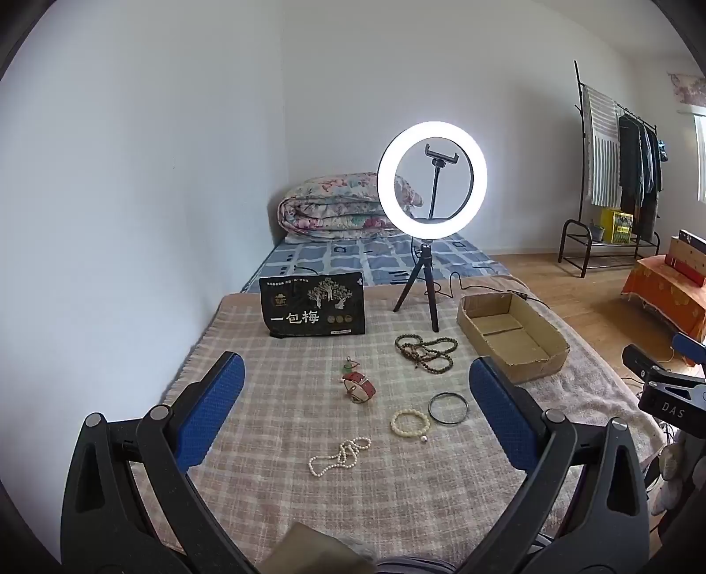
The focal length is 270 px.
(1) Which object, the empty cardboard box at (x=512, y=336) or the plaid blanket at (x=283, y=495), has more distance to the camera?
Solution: That's the empty cardboard box.
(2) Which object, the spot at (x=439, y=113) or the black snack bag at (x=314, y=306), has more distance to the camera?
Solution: That's the spot at (x=439, y=113).
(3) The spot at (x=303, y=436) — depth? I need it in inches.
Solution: Somewhere near 14.7 inches.
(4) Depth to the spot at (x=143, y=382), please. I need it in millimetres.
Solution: Around 378 millimetres.
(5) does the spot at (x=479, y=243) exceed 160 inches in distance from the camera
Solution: No
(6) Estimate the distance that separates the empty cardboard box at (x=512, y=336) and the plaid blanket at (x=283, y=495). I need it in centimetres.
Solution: Looks like 56.6 centimetres.
